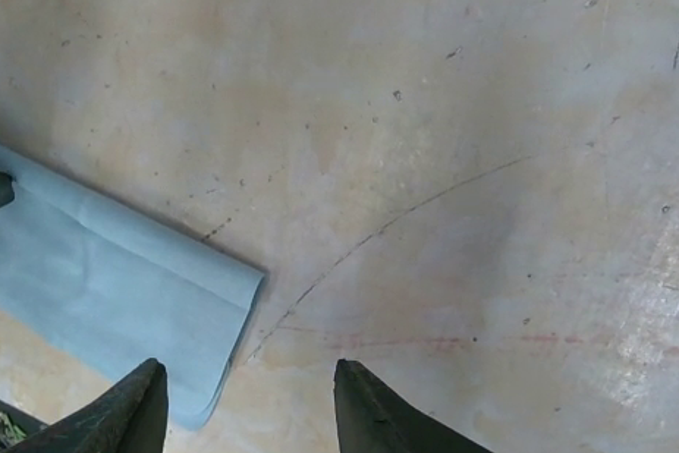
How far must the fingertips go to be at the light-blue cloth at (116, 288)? ~0.083m
